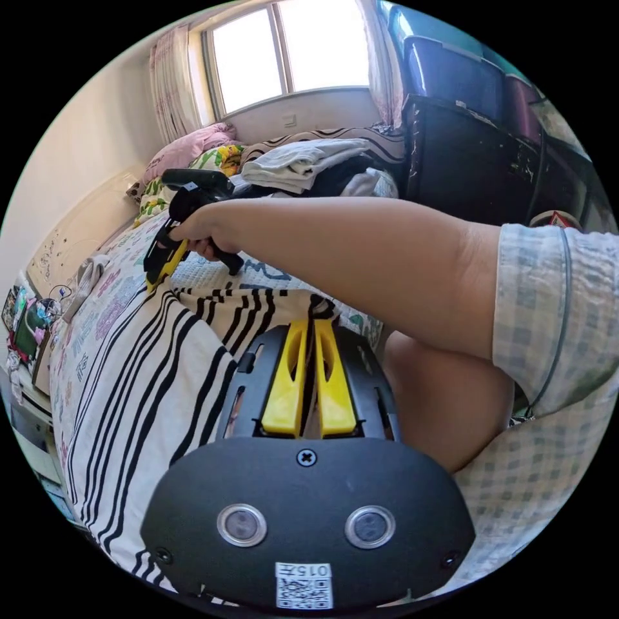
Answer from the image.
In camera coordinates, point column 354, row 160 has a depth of 31.1 centimetres.
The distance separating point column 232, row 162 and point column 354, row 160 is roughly 113.5 centimetres.
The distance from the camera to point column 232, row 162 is 91.0 centimetres.
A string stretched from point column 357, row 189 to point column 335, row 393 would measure 38.0 centimetres.
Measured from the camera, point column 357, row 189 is 30.7 centimetres away.
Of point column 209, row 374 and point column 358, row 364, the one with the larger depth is point column 209, row 374.
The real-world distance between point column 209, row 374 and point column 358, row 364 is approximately 13.2 centimetres.
